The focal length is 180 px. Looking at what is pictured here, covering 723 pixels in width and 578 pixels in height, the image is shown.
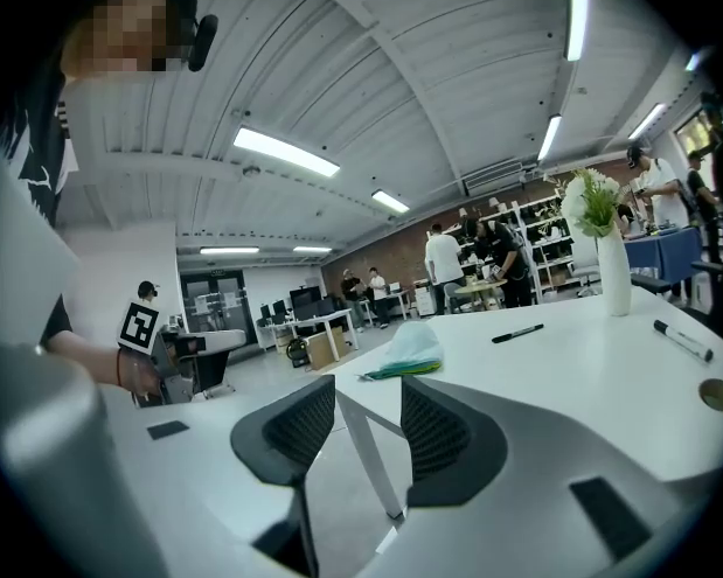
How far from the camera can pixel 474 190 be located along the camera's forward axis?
10.861 ft

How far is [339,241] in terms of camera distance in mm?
5444

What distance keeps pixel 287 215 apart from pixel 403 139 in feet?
8.280

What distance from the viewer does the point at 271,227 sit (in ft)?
11.695

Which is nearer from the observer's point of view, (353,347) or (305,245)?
(353,347)

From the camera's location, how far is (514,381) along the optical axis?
204 millimetres

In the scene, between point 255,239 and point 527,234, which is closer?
point 527,234

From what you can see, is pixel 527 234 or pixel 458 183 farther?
pixel 458 183

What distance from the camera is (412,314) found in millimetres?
4571

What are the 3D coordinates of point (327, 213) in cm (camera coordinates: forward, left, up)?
(371.5, 75.1, 167.8)

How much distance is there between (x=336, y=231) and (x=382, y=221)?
53.20 inches

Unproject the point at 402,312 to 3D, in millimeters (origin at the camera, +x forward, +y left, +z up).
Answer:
(4955, -1168, -669)

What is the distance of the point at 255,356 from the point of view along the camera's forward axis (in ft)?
13.954

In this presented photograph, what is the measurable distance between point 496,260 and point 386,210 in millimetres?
3205

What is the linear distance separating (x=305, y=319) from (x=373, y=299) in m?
2.223

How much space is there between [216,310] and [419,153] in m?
6.088

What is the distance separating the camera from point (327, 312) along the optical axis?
2990 mm

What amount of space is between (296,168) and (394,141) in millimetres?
1433

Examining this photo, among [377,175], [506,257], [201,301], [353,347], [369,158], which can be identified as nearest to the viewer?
[506,257]

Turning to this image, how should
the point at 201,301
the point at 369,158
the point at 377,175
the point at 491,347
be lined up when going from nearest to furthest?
the point at 491,347
the point at 369,158
the point at 377,175
the point at 201,301

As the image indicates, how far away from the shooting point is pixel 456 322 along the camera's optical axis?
2.025 ft

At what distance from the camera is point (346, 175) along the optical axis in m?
2.632

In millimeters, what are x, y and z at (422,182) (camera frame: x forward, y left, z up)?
(3248, -1249, 2212)
